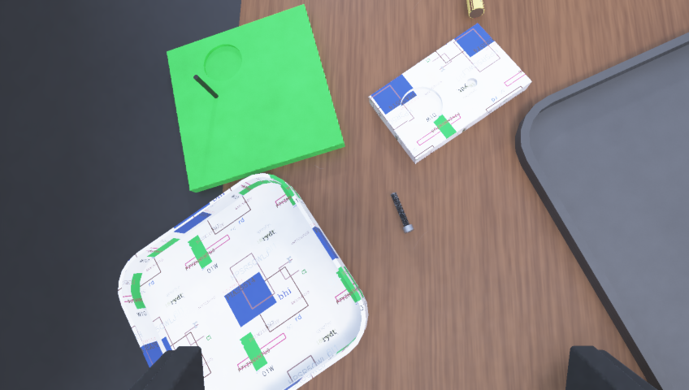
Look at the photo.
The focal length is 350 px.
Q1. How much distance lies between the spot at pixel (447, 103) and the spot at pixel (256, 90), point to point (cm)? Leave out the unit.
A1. 18.2

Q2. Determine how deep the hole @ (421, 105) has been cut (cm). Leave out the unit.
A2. 0.4

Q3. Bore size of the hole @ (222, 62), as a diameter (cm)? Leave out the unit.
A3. 4.1

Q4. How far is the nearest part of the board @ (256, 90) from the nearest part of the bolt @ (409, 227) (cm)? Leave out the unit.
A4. 6.4

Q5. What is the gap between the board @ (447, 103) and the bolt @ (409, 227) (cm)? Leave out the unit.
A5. 3.2

